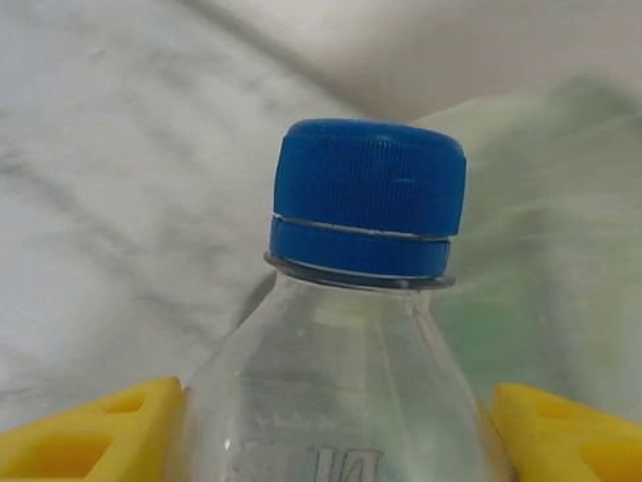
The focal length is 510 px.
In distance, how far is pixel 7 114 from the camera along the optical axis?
1.171 ft

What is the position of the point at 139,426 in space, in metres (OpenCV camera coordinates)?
(-0.027, 0.027, 0.075)

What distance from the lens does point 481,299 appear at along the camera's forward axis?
43.6 centimetres

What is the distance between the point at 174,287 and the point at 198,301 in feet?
0.071

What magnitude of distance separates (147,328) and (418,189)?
1.091 ft

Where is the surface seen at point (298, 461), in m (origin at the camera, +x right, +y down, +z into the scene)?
(-0.003, 0.032, 0.073)

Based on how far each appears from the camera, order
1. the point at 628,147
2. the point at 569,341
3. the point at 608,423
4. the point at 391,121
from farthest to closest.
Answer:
the point at 391,121 → the point at 569,341 → the point at 628,147 → the point at 608,423

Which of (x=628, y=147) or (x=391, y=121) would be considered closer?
(x=628, y=147)

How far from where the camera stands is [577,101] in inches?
10.30

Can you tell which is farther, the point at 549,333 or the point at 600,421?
the point at 549,333

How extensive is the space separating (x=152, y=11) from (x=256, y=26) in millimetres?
110

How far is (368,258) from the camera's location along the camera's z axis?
0.261ft

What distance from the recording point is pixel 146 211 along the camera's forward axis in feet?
1.304

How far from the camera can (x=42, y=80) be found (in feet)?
1.243

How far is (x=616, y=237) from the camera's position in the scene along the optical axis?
0.367 metres

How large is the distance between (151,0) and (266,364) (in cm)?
46.3

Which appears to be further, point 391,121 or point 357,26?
point 391,121

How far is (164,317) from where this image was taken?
38.1 centimetres

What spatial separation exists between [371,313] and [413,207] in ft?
0.061

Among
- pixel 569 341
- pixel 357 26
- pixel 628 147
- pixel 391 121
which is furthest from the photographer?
pixel 391 121

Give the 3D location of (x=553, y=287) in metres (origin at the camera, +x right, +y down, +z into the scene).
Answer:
(0.190, 0.038, 0.411)

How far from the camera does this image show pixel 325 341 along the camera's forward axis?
83mm

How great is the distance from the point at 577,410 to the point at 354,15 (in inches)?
19.54
